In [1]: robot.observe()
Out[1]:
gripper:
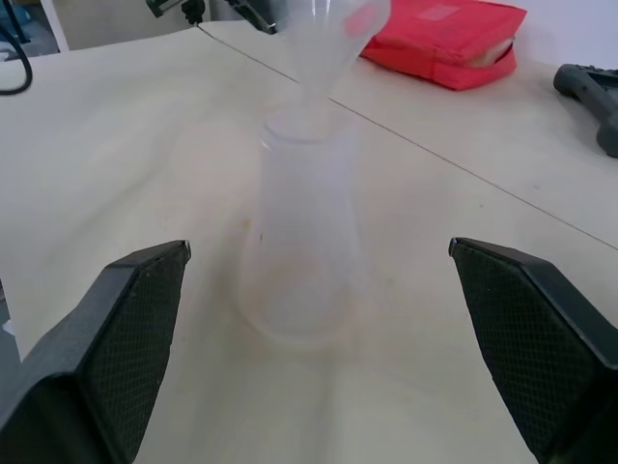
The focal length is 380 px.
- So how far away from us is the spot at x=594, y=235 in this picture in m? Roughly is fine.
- roughly 0.31 m
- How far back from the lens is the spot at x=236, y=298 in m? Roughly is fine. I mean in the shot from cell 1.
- roughly 0.25 m
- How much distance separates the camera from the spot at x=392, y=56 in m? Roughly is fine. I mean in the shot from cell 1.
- roughly 0.55 m
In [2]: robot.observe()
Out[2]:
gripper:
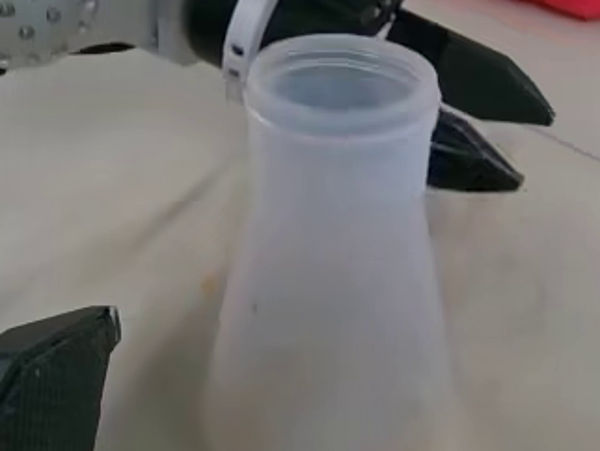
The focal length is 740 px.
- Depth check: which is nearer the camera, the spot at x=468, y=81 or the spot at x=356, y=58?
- the spot at x=356, y=58
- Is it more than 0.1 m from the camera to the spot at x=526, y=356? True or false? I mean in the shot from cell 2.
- true
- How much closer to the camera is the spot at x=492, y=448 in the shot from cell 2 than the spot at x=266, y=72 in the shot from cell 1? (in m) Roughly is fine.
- 0.31 m
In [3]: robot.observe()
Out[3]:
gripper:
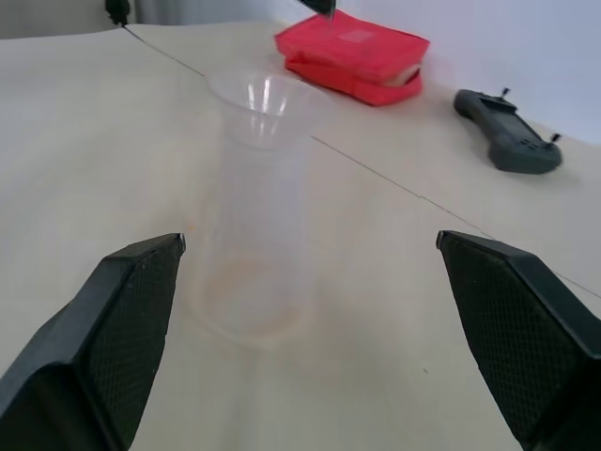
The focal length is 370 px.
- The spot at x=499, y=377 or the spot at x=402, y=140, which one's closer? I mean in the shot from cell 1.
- the spot at x=499, y=377
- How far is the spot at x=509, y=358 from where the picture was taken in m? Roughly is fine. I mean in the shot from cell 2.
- roughly 0.27 m
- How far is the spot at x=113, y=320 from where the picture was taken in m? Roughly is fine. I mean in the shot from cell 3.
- roughly 0.06 m
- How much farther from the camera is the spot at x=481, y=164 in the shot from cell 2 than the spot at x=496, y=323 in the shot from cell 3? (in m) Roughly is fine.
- 0.21 m
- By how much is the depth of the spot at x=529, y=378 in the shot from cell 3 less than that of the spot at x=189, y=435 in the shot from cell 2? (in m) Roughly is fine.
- 0.18 m
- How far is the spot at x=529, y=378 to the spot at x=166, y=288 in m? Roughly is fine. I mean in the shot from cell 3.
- roughly 0.08 m
